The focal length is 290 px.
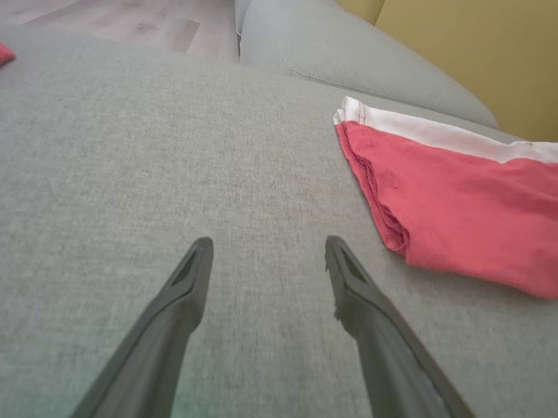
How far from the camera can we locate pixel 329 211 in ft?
0.547

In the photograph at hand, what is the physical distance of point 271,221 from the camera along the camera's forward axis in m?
0.150

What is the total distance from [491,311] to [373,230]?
0.238 feet

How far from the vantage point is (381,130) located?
239 mm

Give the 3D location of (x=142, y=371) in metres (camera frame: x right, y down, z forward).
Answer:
(-0.029, 0.035, 0.058)

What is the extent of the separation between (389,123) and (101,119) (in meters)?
0.212

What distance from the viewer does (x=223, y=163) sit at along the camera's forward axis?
6.85 inches

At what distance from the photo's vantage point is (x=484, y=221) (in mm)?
181

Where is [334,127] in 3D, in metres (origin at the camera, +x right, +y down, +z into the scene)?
(0.046, -0.068, 0.246)

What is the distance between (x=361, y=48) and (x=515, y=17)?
0.428m

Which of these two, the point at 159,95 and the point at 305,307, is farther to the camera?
the point at 159,95

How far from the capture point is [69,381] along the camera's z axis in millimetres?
84

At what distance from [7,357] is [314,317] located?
4.27 inches

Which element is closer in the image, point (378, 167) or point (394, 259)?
point (394, 259)

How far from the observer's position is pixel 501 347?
0.136 meters

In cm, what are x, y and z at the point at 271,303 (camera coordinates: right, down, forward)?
(-0.3, 4.0, 11.9)

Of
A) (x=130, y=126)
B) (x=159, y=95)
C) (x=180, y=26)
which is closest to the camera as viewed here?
(x=130, y=126)

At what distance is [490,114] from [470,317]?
72.5 cm

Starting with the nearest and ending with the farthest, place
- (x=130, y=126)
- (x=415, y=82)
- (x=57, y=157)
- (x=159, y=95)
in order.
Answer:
(x=57, y=157)
(x=130, y=126)
(x=159, y=95)
(x=415, y=82)

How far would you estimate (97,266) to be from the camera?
0.110 metres

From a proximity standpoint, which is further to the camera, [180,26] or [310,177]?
[180,26]

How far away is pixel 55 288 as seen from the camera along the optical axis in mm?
100

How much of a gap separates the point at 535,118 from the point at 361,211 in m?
0.740
